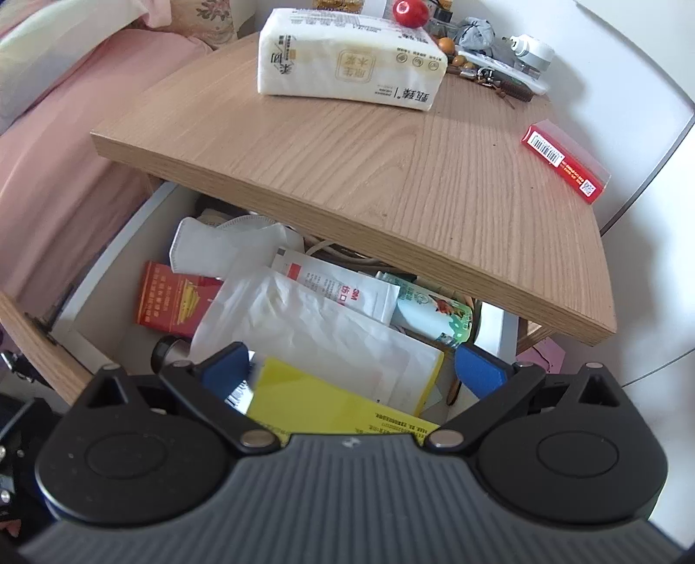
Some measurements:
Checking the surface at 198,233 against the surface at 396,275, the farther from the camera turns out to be the surface at 396,275.
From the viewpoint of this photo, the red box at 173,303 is 23.2 centimeters away.
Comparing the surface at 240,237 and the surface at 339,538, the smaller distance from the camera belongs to the surface at 339,538.
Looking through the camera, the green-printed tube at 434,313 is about 25.5 centimeters away.
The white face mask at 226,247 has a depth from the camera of 22.6 centimeters.
